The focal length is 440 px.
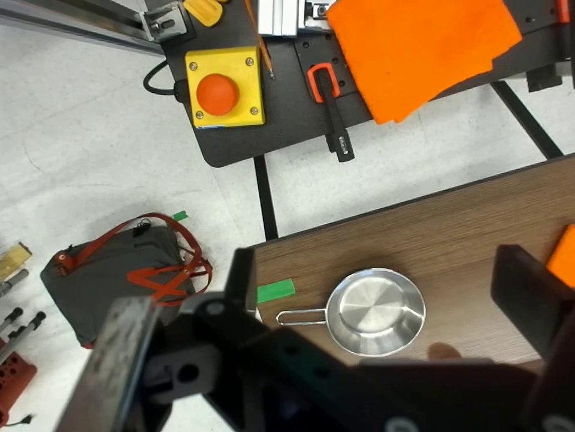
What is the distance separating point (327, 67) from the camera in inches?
18.63

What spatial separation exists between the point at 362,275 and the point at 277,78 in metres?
0.285

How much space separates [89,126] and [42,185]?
0.240 m

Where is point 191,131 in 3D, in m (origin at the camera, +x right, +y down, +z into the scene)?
(-0.274, -0.240, 1.264)

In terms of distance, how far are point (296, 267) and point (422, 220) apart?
18.4cm

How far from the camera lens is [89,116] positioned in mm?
1260

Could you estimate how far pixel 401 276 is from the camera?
1.958 feet

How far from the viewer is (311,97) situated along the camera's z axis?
1.649 ft

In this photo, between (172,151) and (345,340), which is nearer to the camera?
(345,340)

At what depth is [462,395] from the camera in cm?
8.6

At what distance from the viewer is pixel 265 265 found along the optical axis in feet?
2.019

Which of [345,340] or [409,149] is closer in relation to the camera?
[345,340]

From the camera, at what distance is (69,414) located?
0.081 metres

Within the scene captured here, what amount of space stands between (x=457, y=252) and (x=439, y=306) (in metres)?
0.087

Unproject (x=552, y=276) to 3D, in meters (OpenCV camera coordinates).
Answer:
(0.080, 0.018, 0.131)

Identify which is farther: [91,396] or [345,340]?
[345,340]

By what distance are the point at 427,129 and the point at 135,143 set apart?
2.768 feet

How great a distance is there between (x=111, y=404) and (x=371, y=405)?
48 millimetres

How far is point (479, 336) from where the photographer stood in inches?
25.39

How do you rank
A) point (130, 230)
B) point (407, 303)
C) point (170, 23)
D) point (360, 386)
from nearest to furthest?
1. point (360, 386)
2. point (170, 23)
3. point (407, 303)
4. point (130, 230)

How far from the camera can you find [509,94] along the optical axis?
1.034 metres

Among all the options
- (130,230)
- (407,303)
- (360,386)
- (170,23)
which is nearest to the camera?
(360,386)

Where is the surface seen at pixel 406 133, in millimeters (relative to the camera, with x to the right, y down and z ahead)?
(345, -238, 1260)
